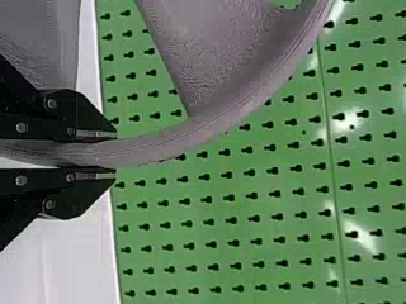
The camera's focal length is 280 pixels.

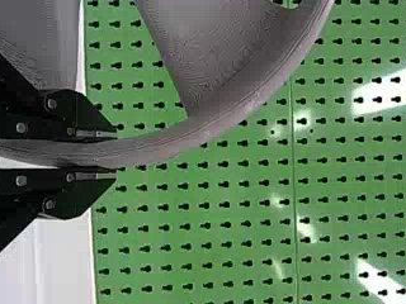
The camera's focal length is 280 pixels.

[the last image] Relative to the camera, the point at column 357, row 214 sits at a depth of 66.2 cm.
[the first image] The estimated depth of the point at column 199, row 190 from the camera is 61.1 cm.
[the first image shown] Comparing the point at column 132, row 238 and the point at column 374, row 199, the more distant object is the point at column 132, row 238.
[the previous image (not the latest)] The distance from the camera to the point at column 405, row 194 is 52.5 cm.
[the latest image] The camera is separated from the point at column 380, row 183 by 66.0 cm.
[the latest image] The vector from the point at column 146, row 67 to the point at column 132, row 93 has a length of 7.0 cm.
